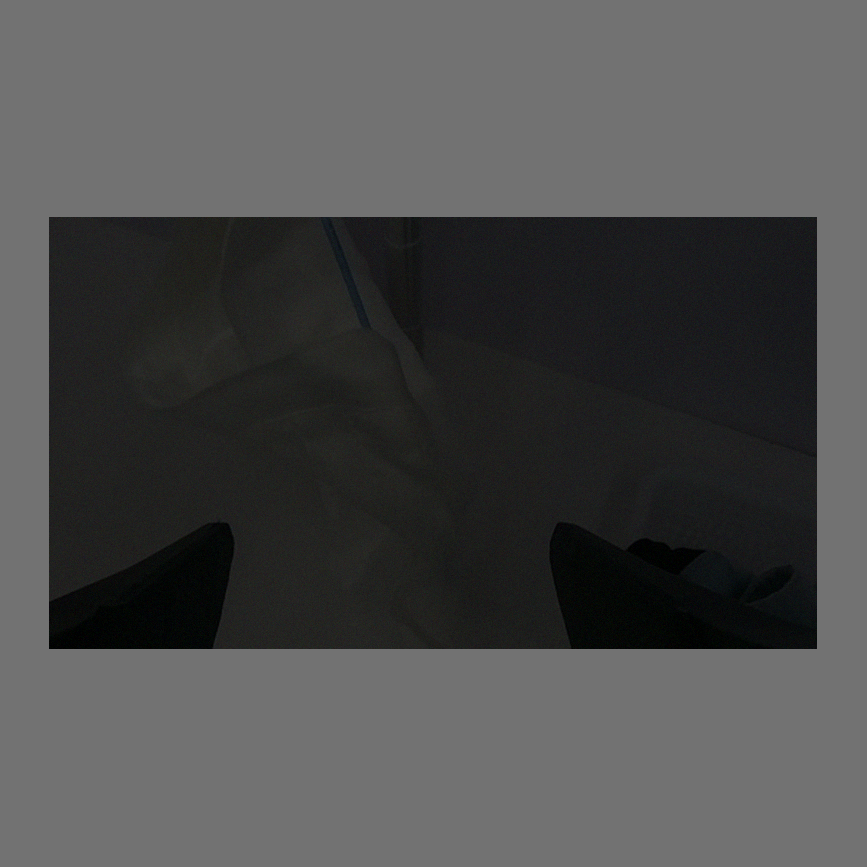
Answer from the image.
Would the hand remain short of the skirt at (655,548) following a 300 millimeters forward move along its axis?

no

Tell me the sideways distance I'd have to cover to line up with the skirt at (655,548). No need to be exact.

203 millimeters to the right

